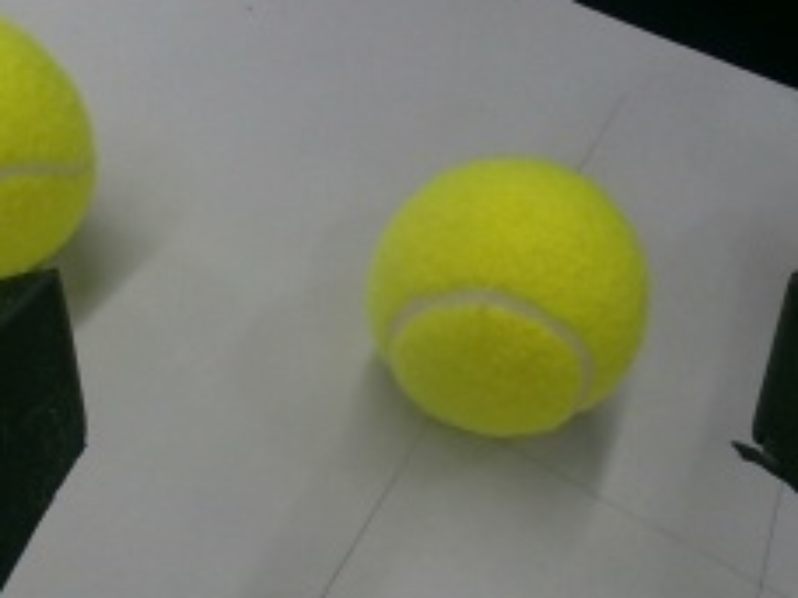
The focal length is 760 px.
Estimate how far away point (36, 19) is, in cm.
28.4
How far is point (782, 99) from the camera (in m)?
0.331
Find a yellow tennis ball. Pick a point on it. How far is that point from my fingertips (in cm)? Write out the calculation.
Where the fingertips would meet: at (403, 337), depth: about 10.8 cm
Yellow tennis ball: at (509, 299), depth: about 15.6 cm
Forward = object depth - fingertip depth = 15.6 - 10.8 = 4.8 cm
Right of the fingertips: about 2.4 cm
Down from the fingertips: about -1.0 cm
Total distance = sqrt(forward^2 + right^2 + down^2) = sqrt(4.8^2 + 2.4^2 + (-1.0)^2) = 5.5 cm
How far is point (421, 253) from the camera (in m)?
0.164
